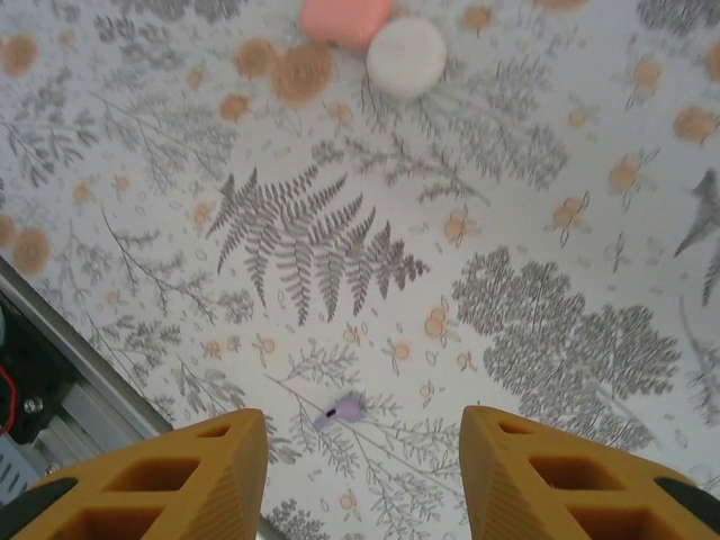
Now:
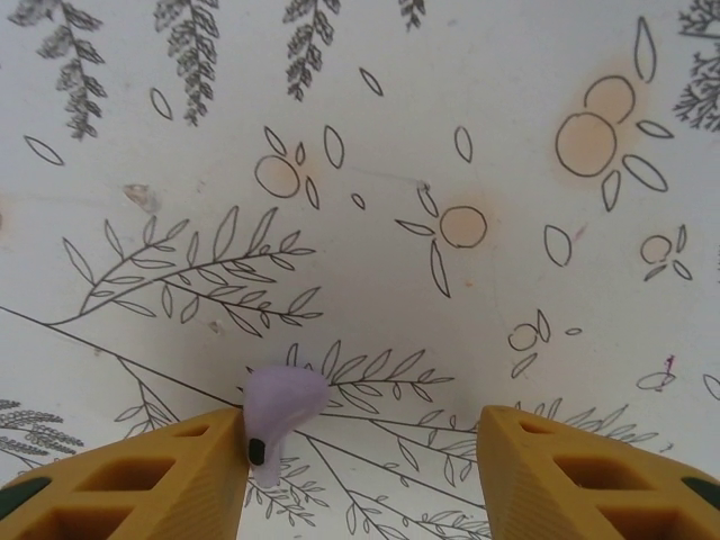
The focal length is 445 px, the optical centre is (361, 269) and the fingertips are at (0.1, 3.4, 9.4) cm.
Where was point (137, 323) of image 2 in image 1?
[304, 382]
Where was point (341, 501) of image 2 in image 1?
[364, 464]
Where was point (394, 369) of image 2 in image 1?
[382, 402]
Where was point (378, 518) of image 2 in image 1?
[379, 475]
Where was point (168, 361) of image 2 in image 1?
[310, 397]
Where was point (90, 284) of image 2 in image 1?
[293, 368]
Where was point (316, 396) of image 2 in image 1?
[357, 412]
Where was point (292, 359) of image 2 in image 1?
[350, 397]
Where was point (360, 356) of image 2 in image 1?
[371, 396]
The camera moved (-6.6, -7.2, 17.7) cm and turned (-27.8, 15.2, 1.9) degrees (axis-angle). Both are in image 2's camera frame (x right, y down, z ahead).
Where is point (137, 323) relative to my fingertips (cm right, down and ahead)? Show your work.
Match in image 1: (304, 382)
Lens distortion: small
With the camera's turn undone = (304, 382) rotated by (27.8, -15.2, -1.9) degrees = (175, 165)
Disparity in y = 165 - 323 = -158 px
Pixels from centre = 165 - 269 = -104 px
Depth = (focal length * move down - pixels from centre * move ahead) / disparity = (445 * (-7.2) - (-104) * 17.7) / (-158) = (-3204 - (-1840.8)) / (-158) = -1363.2 / (-158) = 8.6 cm
Right of the camera = (x - centre x) * depth / focal length = (137 - 361) * 8.6 / 445 = -4.3 cm
Down from the camera = (y - centre y) * depth / focal length = (323 - 269) * 8.6 / 445 = 1.0 cm
From the fingertips = (right, down, depth) - fingertips = (-4.3, 1.0, 8.6) - (0.1, 3.4, 9.4) = (-4.4, -2.4, -0.8) cm
Between the fingers? no
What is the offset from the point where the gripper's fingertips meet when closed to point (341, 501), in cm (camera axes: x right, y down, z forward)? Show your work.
Match in image 1: (364, 464)
Lens distortion: small
With the camera's turn undone = (364, 464) rotated by (27.8, -15.2, -1.9) degrees = (249, 240)
Disparity in y = 240 - 501 = -261 px
Pixels from centre = 240 - 269 = -29 px
Depth = (focal length * move down - pixels from centre * move ahead) / disparity = (445 * (-7.2) - (-29) * 17.7) / (-261) = (-3204 - (-513.3)) / (-261) = -2690.7 / (-261) = 10.3 cm
Right of the camera = (x - centre x) * depth / focal length = (341 - 361) * 10.3 / 445 = -0.5 cm
Down from the camera = (y - centre y) * depth / focal length = (501 - 269) * 10.3 / 445 = 5.4 cm
From the fingertips = (right, down, depth) - fingertips = (-0.5, 5.4, 10.3) - (0.1, 3.4, 9.4) = (-0.6, 2.0, 0.9) cm
Between the fingers? no
